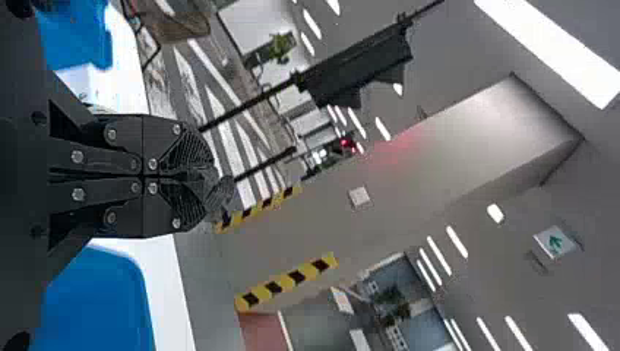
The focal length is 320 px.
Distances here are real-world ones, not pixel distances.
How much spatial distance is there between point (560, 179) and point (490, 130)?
796 millimetres

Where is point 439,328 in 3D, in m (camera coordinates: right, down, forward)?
(4.223, 5.239, 10.696)

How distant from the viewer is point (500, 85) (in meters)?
2.476

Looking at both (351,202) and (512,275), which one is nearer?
(351,202)

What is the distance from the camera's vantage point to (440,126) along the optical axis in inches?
97.05

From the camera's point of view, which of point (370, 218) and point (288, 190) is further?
point (288, 190)

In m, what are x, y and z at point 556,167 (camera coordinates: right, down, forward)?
(1.942, -0.053, 2.530)

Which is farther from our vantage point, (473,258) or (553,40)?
(473,258)

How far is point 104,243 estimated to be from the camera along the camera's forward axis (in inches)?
15.14

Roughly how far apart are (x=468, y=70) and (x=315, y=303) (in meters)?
3.644

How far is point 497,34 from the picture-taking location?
8.107ft

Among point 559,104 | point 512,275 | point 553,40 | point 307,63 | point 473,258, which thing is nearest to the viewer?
point 553,40

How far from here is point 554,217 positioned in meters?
2.858

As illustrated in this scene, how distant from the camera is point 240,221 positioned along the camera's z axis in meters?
2.561

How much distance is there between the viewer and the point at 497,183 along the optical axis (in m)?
2.295

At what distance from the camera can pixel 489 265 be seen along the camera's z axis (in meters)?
5.065

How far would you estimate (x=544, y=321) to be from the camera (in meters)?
4.132

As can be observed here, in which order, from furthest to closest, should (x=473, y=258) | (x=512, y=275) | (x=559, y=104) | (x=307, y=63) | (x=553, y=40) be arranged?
(x=307, y=63)
(x=473, y=258)
(x=512, y=275)
(x=559, y=104)
(x=553, y=40)

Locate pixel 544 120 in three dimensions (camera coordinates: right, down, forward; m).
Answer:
(1.649, -0.384, 2.258)

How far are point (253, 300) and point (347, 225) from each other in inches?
34.34

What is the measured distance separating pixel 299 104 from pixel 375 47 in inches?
299.88

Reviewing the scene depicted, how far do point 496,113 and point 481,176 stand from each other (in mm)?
546

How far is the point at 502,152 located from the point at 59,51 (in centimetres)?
247.3
